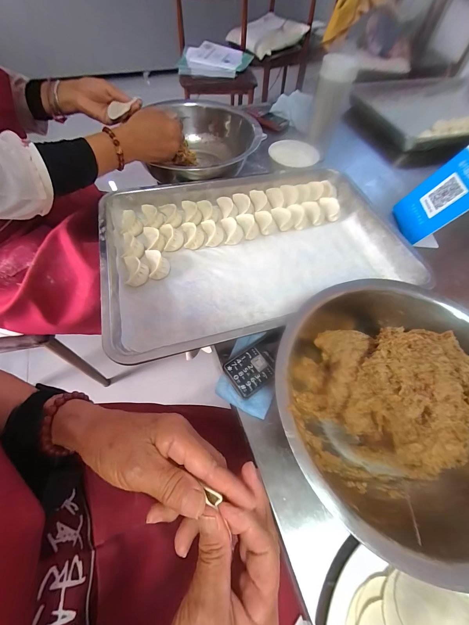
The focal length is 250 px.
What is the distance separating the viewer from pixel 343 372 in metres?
0.294

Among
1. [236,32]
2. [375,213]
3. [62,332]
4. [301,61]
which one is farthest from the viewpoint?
[301,61]

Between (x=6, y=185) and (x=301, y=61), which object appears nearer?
(x=6, y=185)

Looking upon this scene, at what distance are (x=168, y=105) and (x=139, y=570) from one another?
83.3cm

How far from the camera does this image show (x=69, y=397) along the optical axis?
0.762 feet

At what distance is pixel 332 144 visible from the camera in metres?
0.843

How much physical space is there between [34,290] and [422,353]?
0.608 m

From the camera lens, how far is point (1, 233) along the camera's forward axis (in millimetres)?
455

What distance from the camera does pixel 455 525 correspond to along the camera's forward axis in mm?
239

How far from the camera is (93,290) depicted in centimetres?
47.6

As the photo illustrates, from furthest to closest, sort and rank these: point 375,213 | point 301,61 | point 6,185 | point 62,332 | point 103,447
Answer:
1. point 301,61
2. point 62,332
3. point 375,213
4. point 6,185
5. point 103,447

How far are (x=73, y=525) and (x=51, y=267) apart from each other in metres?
0.397

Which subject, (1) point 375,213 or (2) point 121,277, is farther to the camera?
(1) point 375,213

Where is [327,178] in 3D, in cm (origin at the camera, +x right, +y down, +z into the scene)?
(19.6, -28.2, 52.9)

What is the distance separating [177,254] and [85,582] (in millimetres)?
414

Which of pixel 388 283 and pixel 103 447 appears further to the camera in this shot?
pixel 388 283

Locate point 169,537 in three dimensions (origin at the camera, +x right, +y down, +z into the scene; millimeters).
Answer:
(-75, 262, 293)

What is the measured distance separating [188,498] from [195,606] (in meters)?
0.059

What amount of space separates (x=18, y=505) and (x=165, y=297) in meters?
0.277

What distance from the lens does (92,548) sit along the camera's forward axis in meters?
0.239

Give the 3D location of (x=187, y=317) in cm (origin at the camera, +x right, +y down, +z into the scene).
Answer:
(-7.2, 0.7, 38.6)

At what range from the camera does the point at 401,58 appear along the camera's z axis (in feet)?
4.462

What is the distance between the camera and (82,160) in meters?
0.369
